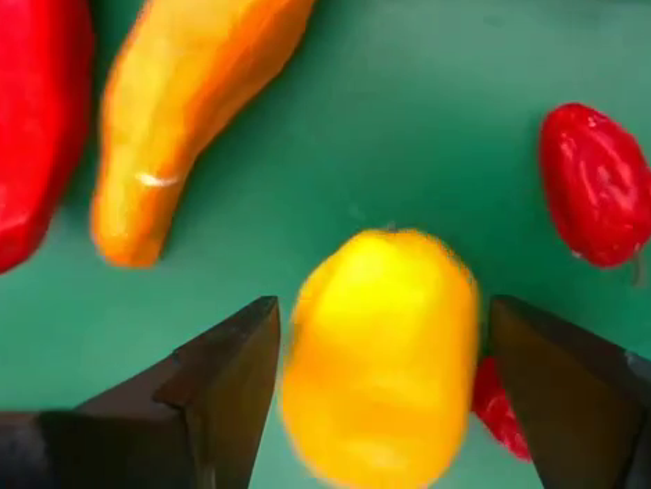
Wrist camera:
[request] Which way, up or down in the image, would the lemon have to slide to end up at the carrot?
[reply] up
[request] in the frame, does the carrot sit left or right of the small red chili at (600, 184)?
[reply] left
[request] If the long red chili at (25, 121) stays put, which way does the carrot go to reach it, right or left?
[reply] left
